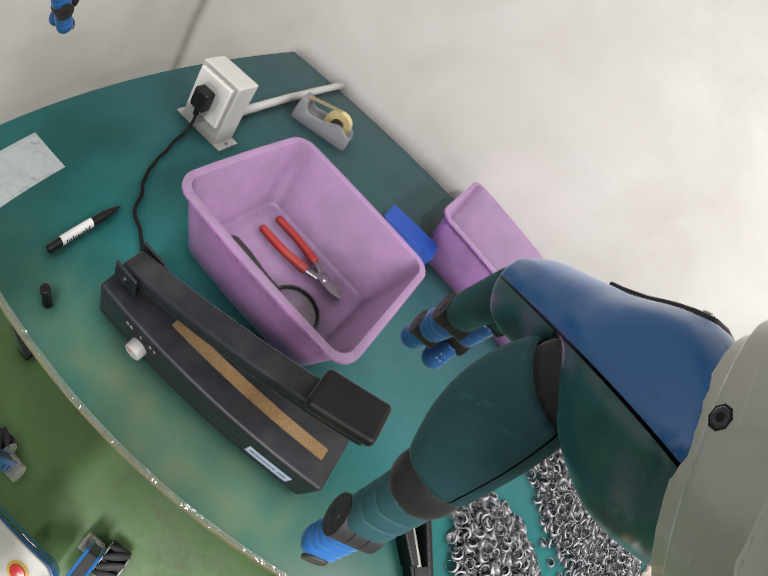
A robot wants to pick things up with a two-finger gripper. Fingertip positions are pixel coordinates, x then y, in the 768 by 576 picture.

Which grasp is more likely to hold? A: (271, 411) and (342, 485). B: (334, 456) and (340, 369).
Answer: B

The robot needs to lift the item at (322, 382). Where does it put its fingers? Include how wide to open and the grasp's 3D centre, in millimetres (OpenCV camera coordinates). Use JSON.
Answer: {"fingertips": [[317, 450], [356, 377]], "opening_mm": 89, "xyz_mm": [-42, 113, 348]}

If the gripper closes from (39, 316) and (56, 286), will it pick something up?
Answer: Yes

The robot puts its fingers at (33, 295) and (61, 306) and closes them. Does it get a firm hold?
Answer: Yes

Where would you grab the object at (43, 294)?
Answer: [[34, 304], [60, 298]]

